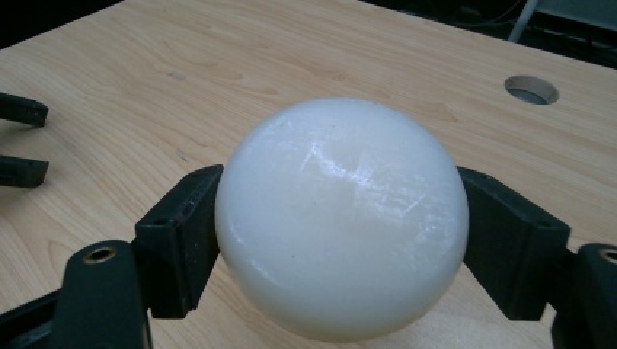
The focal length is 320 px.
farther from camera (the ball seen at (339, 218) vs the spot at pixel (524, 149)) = spot at pixel (524, 149)
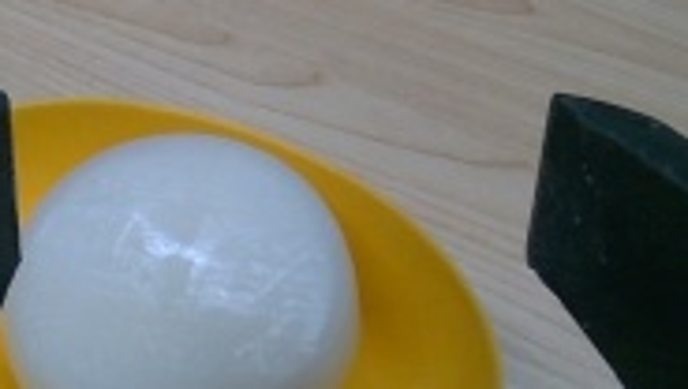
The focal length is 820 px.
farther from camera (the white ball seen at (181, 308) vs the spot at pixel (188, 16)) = spot at pixel (188, 16)
